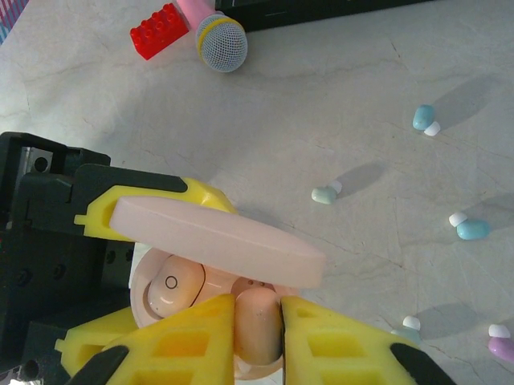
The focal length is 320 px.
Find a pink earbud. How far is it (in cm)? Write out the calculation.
Location: (173, 290)
Endpoints: (156, 276), (195, 298)
Apparent size = √((195 - 156)² + (298 - 276)²) = 45 px
Physical size ≈ 1.5 cm
Depth = focal length · physical size / apparent size = 320 · 1.5 / 45 = 10.7 cm
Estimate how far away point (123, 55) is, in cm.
39.9
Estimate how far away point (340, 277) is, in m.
0.276
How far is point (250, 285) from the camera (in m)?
0.096
